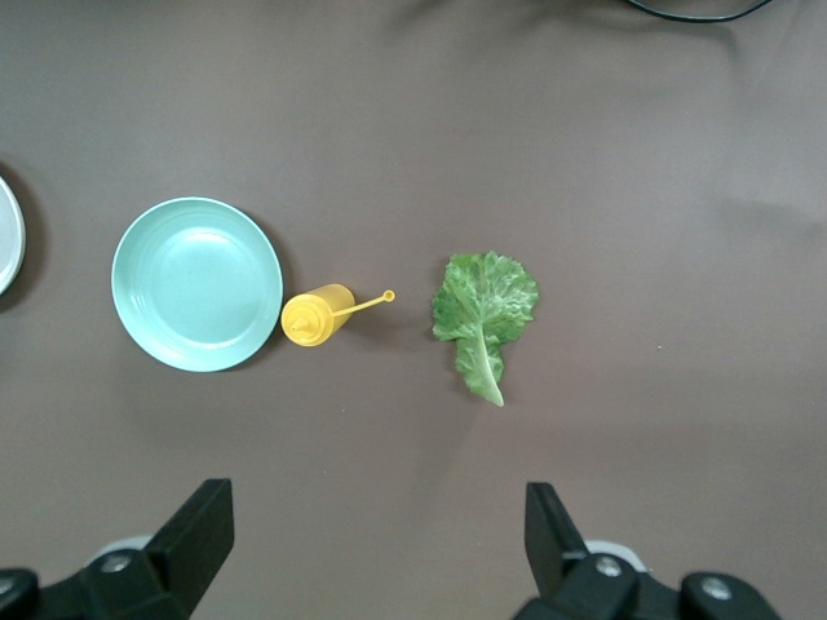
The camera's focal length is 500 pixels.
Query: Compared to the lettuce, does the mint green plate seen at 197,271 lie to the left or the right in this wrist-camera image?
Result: left
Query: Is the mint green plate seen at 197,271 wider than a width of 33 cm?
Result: no
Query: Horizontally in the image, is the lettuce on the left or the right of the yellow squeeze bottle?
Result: right
